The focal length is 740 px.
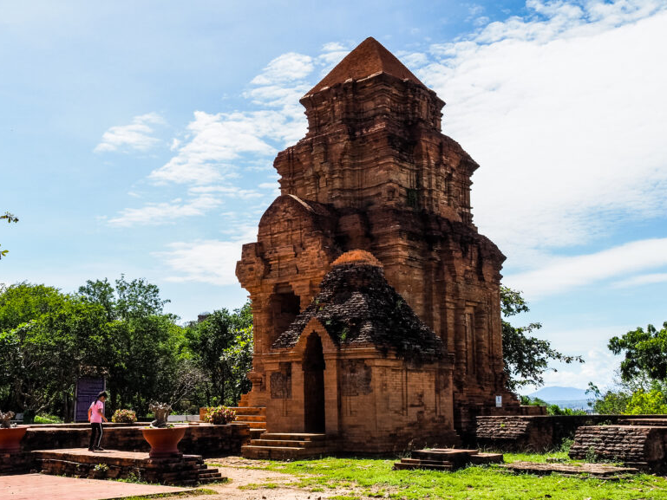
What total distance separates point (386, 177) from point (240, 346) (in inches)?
573

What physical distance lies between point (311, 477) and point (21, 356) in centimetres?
2734

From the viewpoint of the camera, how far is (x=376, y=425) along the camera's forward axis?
17686 millimetres

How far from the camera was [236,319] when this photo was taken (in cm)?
4864

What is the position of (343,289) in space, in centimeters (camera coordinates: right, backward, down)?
(25, -2007, 108)

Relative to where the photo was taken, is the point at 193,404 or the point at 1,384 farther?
the point at 193,404

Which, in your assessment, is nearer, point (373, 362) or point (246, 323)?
point (373, 362)

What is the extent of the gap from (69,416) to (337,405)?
26.9 metres

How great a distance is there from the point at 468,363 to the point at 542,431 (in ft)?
22.4

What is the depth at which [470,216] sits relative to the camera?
94.7 feet

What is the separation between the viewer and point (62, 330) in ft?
125

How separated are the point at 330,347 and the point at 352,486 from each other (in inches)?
233

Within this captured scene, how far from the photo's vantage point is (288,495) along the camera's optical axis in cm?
1188

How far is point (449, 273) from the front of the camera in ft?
82.5

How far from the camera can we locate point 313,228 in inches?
943

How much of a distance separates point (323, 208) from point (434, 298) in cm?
480

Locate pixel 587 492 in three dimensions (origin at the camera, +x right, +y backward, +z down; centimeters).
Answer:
(376, -1119, 360)

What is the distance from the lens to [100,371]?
39.3 metres

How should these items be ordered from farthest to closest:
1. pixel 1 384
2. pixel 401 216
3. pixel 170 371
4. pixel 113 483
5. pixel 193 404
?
pixel 193 404 → pixel 170 371 → pixel 1 384 → pixel 401 216 → pixel 113 483

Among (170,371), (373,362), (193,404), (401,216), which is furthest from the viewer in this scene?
(193,404)

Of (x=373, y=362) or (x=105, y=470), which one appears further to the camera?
(x=373, y=362)

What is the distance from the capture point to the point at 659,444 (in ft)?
45.9

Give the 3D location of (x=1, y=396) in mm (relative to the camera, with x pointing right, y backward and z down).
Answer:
(-18013, -39301, 7955)
